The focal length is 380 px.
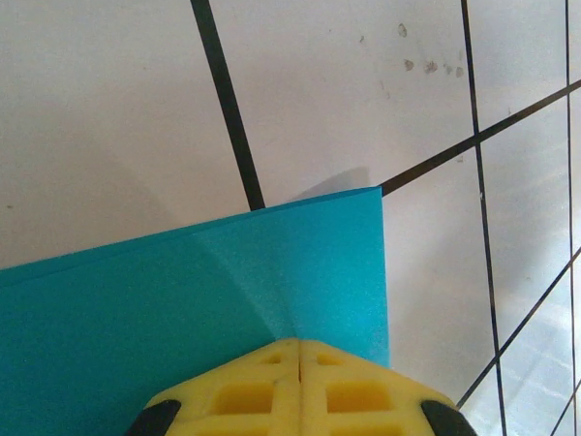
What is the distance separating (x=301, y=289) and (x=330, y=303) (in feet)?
0.036

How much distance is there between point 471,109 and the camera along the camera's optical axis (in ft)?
0.454

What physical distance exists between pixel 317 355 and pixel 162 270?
37 mm

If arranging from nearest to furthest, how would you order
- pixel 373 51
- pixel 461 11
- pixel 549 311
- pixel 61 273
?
pixel 61 273 < pixel 373 51 < pixel 461 11 < pixel 549 311

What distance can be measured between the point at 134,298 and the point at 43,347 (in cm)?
1.5

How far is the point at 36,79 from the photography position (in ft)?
0.189

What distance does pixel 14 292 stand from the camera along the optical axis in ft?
0.188

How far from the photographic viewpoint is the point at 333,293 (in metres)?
0.097

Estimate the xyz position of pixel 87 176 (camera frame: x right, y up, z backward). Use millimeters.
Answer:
(-34, 7, -63)

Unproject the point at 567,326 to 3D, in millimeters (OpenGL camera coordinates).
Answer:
(173, -67, -236)

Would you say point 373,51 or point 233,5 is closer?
point 233,5

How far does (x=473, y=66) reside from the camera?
0.448 feet

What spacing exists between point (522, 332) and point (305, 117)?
170mm

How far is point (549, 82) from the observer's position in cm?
18.2

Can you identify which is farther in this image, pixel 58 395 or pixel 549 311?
pixel 549 311

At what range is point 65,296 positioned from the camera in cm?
6.1

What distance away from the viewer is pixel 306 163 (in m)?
0.092

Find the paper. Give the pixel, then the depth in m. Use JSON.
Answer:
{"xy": [174, 304], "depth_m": 0.072}
